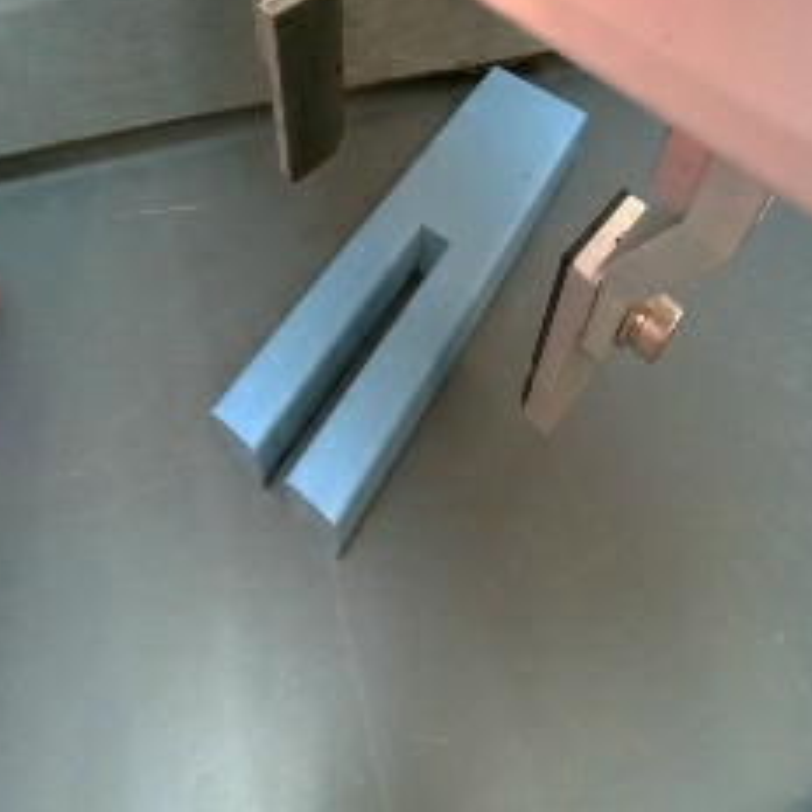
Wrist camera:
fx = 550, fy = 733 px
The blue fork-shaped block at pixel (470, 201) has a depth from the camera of 17.6 cm.
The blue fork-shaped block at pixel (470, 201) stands 1.5 cm high.
